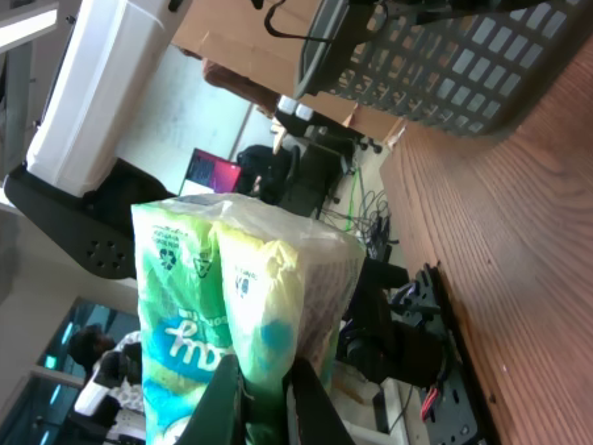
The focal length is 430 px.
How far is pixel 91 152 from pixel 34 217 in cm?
7.9

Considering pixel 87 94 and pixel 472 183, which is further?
pixel 472 183

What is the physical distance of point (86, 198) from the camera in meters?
0.352

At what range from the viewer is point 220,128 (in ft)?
14.451

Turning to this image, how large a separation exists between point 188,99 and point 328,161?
154.8cm

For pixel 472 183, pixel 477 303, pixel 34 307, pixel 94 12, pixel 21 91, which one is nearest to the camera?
pixel 94 12

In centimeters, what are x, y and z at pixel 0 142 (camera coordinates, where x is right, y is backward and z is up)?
(-246.4, -342.1, 66.3)

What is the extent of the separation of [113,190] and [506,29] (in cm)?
45.0

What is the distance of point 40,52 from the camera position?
3286 mm

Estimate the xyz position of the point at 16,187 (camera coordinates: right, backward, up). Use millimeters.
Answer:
(-228, -336, 28)

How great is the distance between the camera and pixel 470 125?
561 millimetres

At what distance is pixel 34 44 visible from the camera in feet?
10.563

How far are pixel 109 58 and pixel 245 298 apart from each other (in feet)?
0.876

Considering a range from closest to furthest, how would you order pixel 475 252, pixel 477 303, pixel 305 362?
1. pixel 305 362
2. pixel 477 303
3. pixel 475 252

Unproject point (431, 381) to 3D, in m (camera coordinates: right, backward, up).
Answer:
(0.152, -0.484, -0.178)

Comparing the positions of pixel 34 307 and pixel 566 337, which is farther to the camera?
pixel 34 307

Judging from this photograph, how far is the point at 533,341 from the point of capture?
40.9cm

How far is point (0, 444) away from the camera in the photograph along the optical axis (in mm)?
3378

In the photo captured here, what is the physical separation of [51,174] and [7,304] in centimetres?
457.9

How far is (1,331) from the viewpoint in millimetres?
3851

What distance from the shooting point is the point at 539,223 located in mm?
463

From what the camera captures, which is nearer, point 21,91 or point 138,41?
point 138,41

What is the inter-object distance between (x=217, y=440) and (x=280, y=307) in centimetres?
2.8
